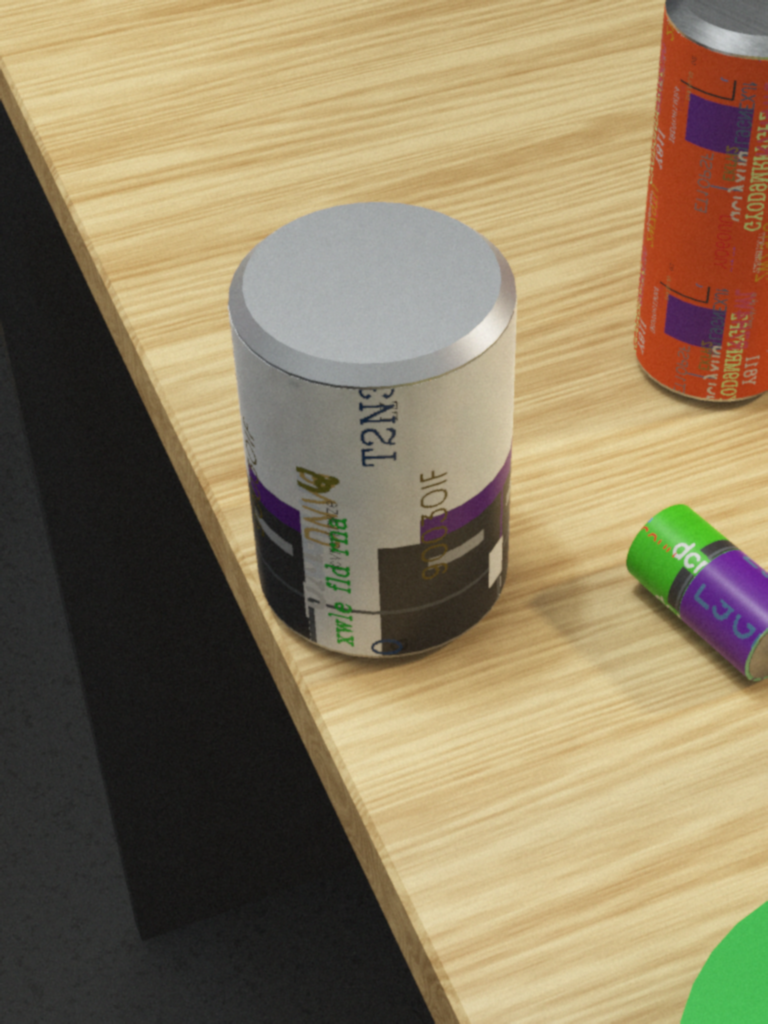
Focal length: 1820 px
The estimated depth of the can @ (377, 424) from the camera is 45.0 centimetres.
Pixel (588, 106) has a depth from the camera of 71.3 centimetres.
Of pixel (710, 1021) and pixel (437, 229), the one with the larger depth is pixel (437, 229).
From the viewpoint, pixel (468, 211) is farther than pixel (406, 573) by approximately 17.7 centimetres.
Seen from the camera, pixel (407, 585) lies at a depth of 49.3 centimetres.
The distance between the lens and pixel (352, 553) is 48.4 centimetres.
